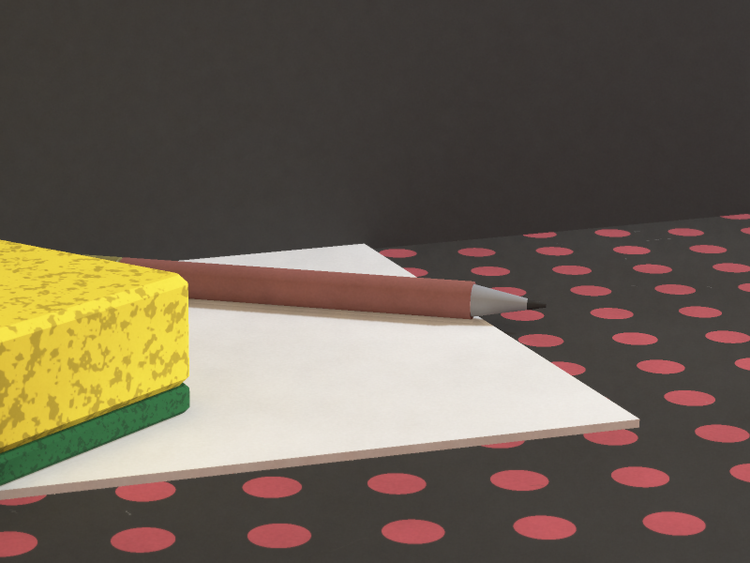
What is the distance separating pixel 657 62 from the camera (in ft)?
1.845

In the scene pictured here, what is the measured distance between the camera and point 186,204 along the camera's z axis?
504 mm

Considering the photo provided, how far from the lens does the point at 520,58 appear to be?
541 millimetres

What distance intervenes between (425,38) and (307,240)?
7.1 cm

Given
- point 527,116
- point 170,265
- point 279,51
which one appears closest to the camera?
point 170,265

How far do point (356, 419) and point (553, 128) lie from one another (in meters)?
0.207

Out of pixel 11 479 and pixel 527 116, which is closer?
pixel 11 479

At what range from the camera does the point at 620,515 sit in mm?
323

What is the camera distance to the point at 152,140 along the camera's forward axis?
0.495 metres

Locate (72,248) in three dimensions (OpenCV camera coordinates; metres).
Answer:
(-0.086, -0.009, 0.493)

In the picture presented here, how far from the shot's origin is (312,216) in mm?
523

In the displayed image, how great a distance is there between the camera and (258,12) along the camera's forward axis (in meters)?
0.500

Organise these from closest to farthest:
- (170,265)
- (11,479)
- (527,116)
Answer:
(11,479) < (170,265) < (527,116)

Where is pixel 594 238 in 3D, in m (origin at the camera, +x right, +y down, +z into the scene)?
(0.070, -0.014, 0.551)

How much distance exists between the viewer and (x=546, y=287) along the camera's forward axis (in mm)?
490

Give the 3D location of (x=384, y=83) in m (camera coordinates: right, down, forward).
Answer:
(0.003, -0.060, 0.523)

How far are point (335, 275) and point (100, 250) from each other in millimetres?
81

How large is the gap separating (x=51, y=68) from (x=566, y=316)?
0.516ft

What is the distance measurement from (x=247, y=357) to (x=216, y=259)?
101 mm

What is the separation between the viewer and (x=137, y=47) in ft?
1.599

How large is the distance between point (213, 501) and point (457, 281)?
136mm

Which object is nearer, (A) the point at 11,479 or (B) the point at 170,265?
(A) the point at 11,479
